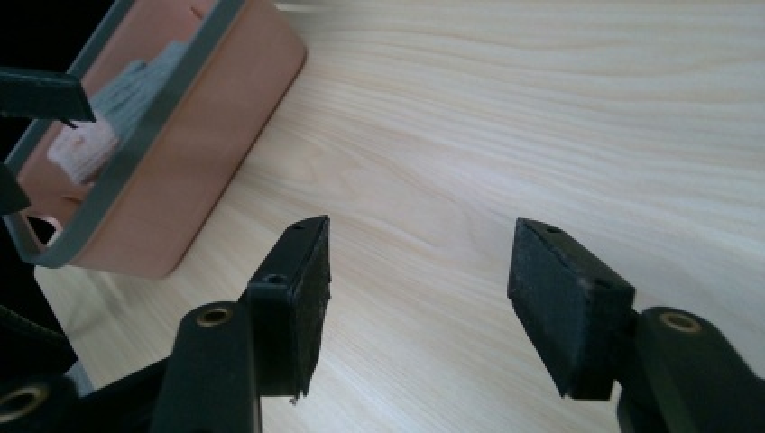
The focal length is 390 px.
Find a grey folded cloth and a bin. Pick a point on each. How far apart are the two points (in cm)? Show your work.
Grey folded cloth: pixel (136, 85), depth ~ 33.4 cm
Bin: pixel (226, 136), depth ~ 31.4 cm
Gap across the image ~ 9.8 cm
Depth gap = 33.4 - 31.4 = 2.0 cm
Distance = sqrt(gap across the image**2 + depth gap**2) = sqrt(9.8**2 + 2.0**2) = 10.0 cm
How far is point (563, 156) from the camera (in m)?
0.206
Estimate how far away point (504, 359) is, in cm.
18.5
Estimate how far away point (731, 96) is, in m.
0.178
